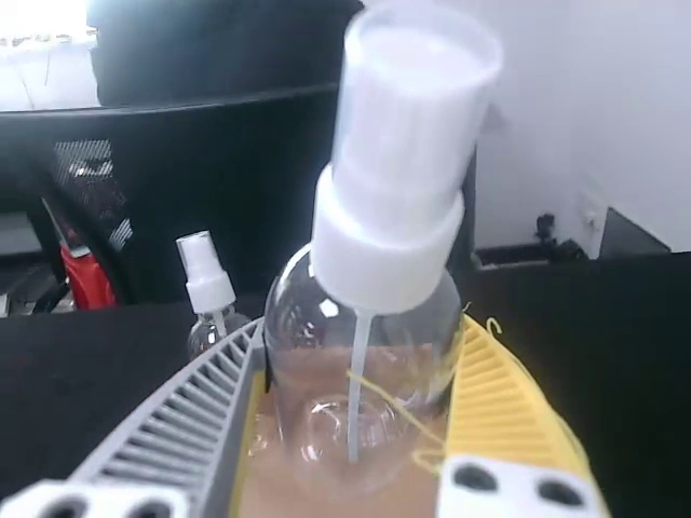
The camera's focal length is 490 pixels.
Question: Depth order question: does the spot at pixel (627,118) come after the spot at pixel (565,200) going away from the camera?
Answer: no

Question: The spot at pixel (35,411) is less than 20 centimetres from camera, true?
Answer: no

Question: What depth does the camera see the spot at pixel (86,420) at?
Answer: 38.0 centimetres

